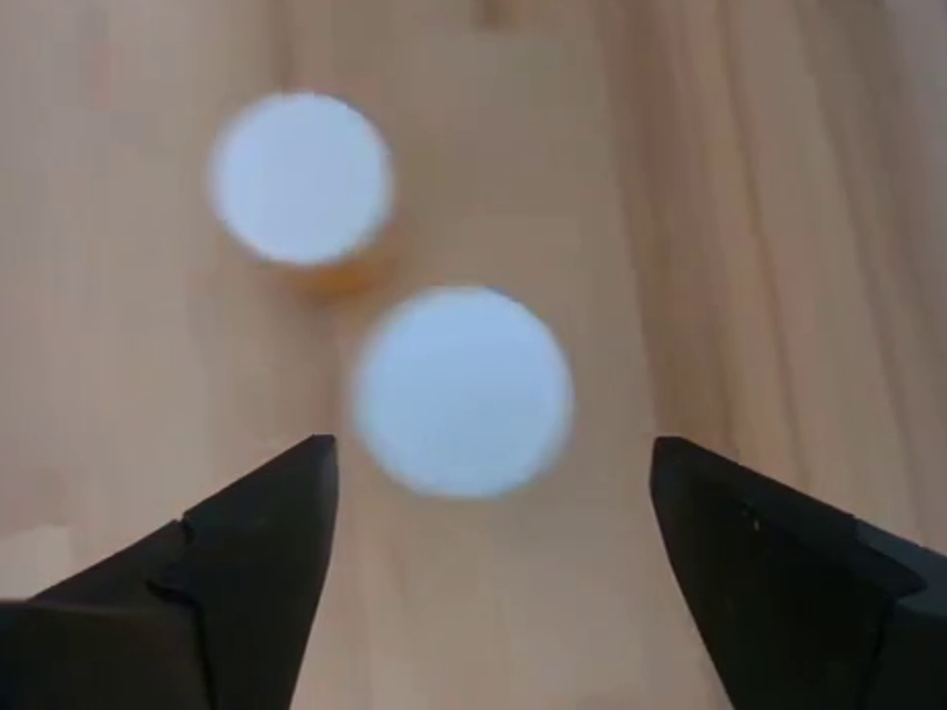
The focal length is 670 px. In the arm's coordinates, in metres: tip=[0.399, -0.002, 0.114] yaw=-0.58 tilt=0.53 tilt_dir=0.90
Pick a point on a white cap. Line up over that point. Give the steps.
White cap: at (460, 374)
Spot straight below the gripper: (486, 461)
Offset right in the image ≈ -0.005 m
Offset up in the image ≈ 0.017 m
Image right, in the arm's axes = (cos(yaw), sin(yaw)) = (cos(-0.58), sin(-0.58)) = (0.836, -0.548)
Image up, in the arm's axes = (-sin(yaw), cos(yaw)) = (0.548, 0.836)
Move = offset right × image right + offset up × image up = -0.005 × (0.836, -0.548) + 0.017 × (0.548, 0.836) = (0.005, 0.017) m
Goal = tip + move = (0.399, -0.002) + (0.005, 0.017) = (0.404, 0.015) m
Distance to move = √(0.005² + 0.017²) = 0.018 m
Already lined up (within 0.02 m)? 0.018 < 0.02, so yes
